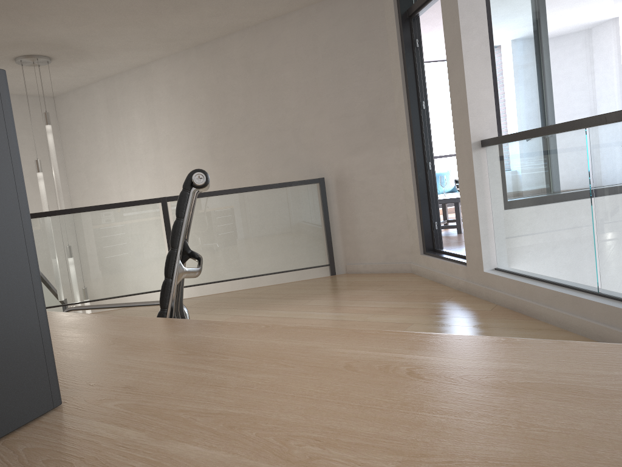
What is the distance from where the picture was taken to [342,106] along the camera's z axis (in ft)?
17.4

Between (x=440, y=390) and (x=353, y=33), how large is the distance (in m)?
5.08

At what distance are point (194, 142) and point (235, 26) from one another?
1.48 meters

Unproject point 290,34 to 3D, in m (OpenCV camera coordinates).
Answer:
(-0.21, -2.03, 5.51)

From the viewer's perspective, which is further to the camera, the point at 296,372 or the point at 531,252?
the point at 531,252

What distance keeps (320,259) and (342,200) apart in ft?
2.10

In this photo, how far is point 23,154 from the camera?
7.57 m

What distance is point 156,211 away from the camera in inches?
204

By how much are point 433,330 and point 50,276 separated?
3661 millimetres

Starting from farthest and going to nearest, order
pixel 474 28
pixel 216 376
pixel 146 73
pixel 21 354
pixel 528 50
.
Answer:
pixel 146 73, pixel 528 50, pixel 474 28, pixel 216 376, pixel 21 354

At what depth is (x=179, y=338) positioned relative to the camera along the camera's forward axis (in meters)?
0.74

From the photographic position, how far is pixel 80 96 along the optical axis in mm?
7618

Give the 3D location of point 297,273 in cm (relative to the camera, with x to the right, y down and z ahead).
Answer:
(-15, 44, 590)

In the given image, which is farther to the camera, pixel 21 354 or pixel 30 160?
pixel 30 160

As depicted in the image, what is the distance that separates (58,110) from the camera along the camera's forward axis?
26.1ft

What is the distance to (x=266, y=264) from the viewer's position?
17.7ft

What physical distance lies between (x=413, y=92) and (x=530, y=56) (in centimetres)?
107

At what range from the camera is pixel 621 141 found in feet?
8.12

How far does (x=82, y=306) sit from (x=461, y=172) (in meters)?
3.00

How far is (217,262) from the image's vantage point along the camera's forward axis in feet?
17.4

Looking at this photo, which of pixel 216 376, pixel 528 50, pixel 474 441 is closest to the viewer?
pixel 474 441

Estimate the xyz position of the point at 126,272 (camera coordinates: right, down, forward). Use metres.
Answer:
(-1.76, 0.37, 5.15)
